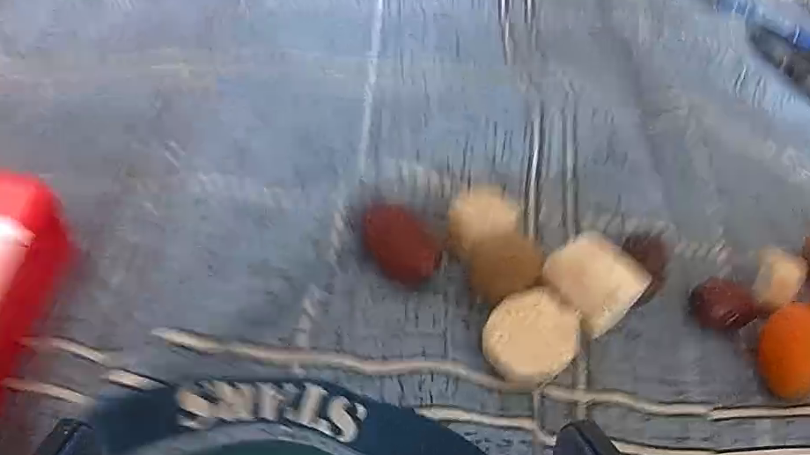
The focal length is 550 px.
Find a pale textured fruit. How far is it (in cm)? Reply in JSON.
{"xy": [533, 332], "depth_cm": 13.7}
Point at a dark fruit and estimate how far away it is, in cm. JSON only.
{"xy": [401, 245], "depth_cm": 15.6}
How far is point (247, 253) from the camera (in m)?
0.167
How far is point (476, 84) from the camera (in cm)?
22.5
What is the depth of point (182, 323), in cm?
15.1
